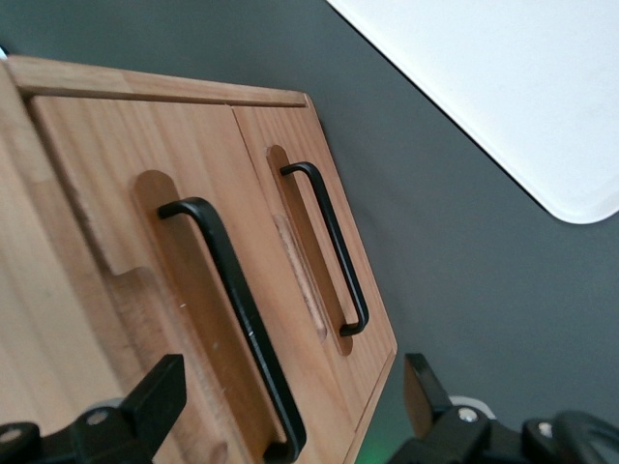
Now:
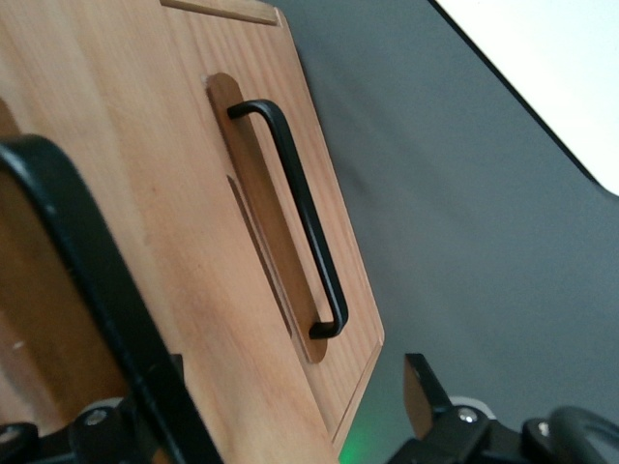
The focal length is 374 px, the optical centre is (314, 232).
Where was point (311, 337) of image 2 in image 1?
[341, 335]
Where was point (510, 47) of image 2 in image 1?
[476, 119]
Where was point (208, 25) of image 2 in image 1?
[265, 113]
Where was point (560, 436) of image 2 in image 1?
on the gripper
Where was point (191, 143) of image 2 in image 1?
[261, 193]
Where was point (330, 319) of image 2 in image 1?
[354, 321]
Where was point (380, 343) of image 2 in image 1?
[394, 352]
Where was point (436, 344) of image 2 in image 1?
[441, 351]
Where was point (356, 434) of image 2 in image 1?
[376, 442]
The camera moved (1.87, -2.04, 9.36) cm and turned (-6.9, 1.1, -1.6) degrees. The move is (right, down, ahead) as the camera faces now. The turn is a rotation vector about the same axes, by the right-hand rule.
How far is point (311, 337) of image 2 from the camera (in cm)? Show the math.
In image 1: (341, 335)
Lens distortion: small
Without the rotation = (341, 335) rotated by (6.9, -1.1, 1.6) degrees = (331, 288)
Disparity in y = 288 - 337 = -49 px
Pixels from centre = 288 - 232 = 56 px
Depth = (focal length · move down - pixels from centre · move ahead) / disparity = (374 · (-2.04) - 56 · 9.36) / (-49) = (-762.96 - 524.16) / (-49) = -1287.12 / (-49) = 26.3 cm
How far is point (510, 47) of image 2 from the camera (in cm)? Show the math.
In image 1: (476, 119)
Lens distortion: small
Without the rotation = (476, 119) rotated by (6.9, -1.1, 1.6) degrees = (478, 74)
Disparity in x = 478 - 510 = -32 px
Pixels from centre = 478 - 314 = 164 px
Depth = (focal length · move right - pixels from centre · move ahead) / disparity = (374 · 1.87 - 164 · 9.36) / (-32) = (699.38 - 1535.04) / (-32) = -835.66 / (-32) = 26.1 cm
